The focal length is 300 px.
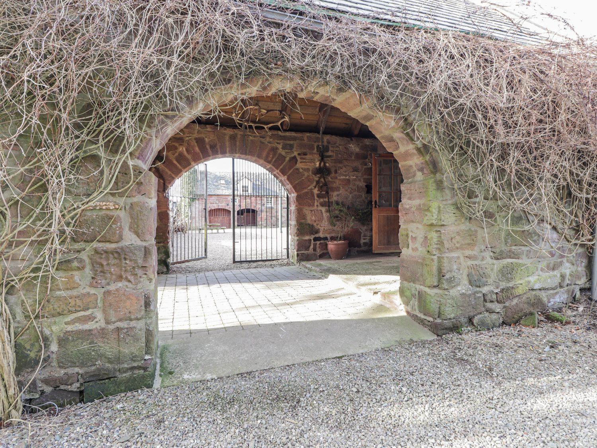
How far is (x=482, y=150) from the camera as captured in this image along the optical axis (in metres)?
2.56

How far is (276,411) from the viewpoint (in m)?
1.62

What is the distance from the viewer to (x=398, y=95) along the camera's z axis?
2.42 meters

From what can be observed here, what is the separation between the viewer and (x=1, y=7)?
1.56 metres

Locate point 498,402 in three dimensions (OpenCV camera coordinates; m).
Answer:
(1.11, 1.00, 1.70)

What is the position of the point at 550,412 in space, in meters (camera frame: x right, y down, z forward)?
(1.33, 0.99, 1.61)

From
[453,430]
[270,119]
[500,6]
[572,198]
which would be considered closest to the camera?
[453,430]

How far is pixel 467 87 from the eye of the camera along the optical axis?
2.39 m

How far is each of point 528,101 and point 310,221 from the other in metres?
3.99

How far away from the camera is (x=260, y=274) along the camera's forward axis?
5.16 m

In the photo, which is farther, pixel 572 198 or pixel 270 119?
pixel 270 119

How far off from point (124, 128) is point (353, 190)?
5056 millimetres

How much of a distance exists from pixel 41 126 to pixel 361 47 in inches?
81.8

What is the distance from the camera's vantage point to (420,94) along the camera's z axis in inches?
96.3

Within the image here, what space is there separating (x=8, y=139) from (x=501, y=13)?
137 inches

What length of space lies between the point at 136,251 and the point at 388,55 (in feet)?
7.29

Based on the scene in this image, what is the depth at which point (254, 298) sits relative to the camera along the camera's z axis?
3594 mm

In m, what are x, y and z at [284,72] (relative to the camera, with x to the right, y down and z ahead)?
(-0.10, -1.06, 2.14)

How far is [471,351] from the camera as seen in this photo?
2299mm

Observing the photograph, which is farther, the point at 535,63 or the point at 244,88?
the point at 535,63

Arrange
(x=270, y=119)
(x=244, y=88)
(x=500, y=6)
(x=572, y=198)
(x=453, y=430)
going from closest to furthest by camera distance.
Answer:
(x=453, y=430) < (x=244, y=88) < (x=500, y=6) < (x=572, y=198) < (x=270, y=119)

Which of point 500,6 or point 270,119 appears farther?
point 270,119

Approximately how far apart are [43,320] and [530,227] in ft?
12.1
